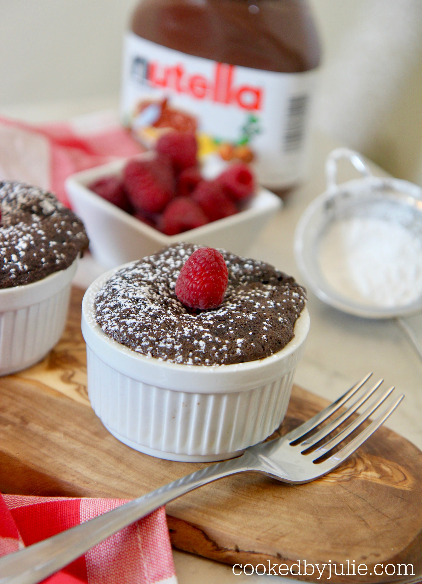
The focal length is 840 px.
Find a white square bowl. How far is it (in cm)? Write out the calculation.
Location: (146, 239)
Edge pixels: (74, 211), (261, 228)
Apparent size = sqrt((261 - 74)**2 + (228 - 211)**2) = 188 px
True size ~ 10.4 cm
Depth = focal length * true size / apparent size = 840 * 10.4 / 188 = 46.5 cm
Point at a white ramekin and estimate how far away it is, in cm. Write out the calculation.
Location: (185, 395)
Edge pixels: (88, 381), (285, 409)
Apparent size = sqrt((285 - 88)**2 + (409 - 381)**2) = 199 px
True size ~ 7.8 cm
Depth = focal length * true size / apparent size = 840 * 7.8 / 199 = 32.9 cm
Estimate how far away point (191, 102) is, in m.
0.562
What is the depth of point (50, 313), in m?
0.377
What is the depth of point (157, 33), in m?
0.542
